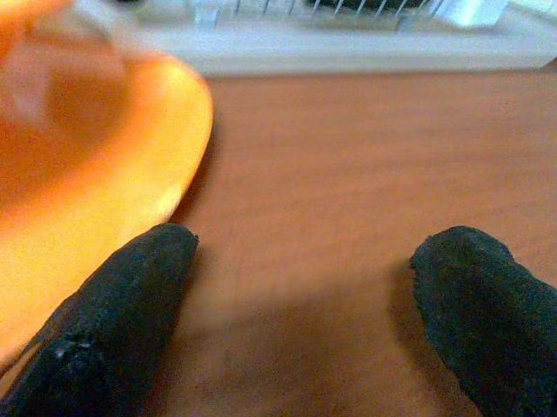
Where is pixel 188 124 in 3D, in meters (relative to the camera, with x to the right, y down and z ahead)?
(-0.038, -0.034, 0.146)

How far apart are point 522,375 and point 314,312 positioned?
56 millimetres

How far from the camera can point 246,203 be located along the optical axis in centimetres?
13.6

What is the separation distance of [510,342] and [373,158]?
0.12 m

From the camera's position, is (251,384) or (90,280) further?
(251,384)

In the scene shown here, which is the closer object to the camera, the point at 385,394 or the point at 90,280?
the point at 90,280

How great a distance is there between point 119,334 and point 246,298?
4.9cm

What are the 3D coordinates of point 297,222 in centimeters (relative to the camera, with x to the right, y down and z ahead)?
(0.7, 0.6, 13.2)

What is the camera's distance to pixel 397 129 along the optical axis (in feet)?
0.64

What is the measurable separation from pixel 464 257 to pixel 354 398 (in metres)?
0.04

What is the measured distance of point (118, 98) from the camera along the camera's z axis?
15.4 centimetres

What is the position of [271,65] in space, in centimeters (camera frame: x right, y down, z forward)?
(-0.5, -9.3, 23.0)

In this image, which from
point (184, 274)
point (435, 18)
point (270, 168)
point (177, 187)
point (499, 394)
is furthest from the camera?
point (435, 18)

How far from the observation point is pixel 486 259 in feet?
0.25

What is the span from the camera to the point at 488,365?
0.224 ft

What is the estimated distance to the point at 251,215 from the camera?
0.432 feet

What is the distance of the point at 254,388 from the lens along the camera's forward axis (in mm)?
89

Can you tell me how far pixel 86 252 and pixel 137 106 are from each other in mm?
78

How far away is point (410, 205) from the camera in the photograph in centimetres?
14.8

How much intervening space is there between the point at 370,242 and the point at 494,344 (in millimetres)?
64

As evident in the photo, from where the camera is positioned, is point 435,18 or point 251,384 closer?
point 251,384

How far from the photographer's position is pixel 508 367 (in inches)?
2.50

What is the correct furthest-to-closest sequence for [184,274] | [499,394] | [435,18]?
1. [435,18]
2. [184,274]
3. [499,394]
